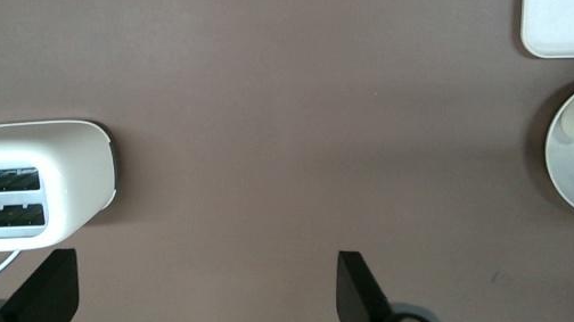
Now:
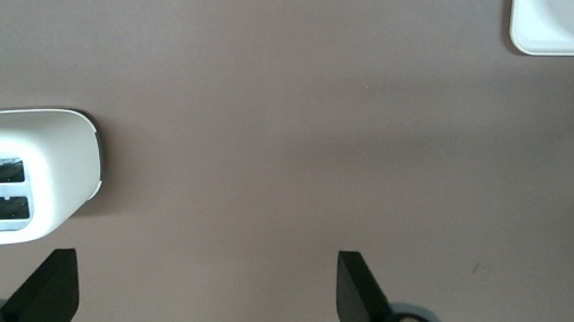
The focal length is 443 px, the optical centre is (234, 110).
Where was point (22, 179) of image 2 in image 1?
[37, 187]
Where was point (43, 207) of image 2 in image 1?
[57, 214]
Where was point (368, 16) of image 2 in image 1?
[375, 23]
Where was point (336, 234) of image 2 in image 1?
[349, 243]
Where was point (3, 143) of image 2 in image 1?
[21, 154]
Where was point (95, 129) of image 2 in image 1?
[109, 139]
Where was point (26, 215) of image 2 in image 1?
[42, 222]
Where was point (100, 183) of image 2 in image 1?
[115, 192]
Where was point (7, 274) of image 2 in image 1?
hidden
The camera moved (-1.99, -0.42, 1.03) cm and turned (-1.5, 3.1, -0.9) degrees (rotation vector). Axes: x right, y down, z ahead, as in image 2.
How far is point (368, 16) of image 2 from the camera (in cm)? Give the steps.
Same point in image 1: (375, 23)
Lens distortion: small
Without the rotation = (375, 23) rotated by (1.5, -3.1, 0.9) degrees = (351, 14)
Disparity in x = 351 − 368 = -17 px
Pixels from centre = 351 − 234 = 117 px
Depth = (focal length × move right − pixels from centre × move ahead) ÷ disparity = (443 × (-1.99) − 117 × 1.03) ÷ (-17) = (-881.57 − 120.51) ÷ (-17) = -1002.08 ÷ (-17) = 58.9 cm
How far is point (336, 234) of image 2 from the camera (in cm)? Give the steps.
Same point in image 1: (349, 243)
Lens distortion: small
Without the rotation = (349, 243) rotated by (1.5, -3.1, 0.9) degrees = (321, 230)
Disparity in x = 321 − 336 = -15 px
Pixels from centre = 321 − 234 = 87 px
Depth = (focal length × move right − pixels from centre × move ahead) ÷ disparity = (443 × (-1.99) − 87 × 1.03) ÷ (-15) = (-881.57 − 89.61) ÷ (-15) = -971.18 ÷ (-15) = 64.7 cm
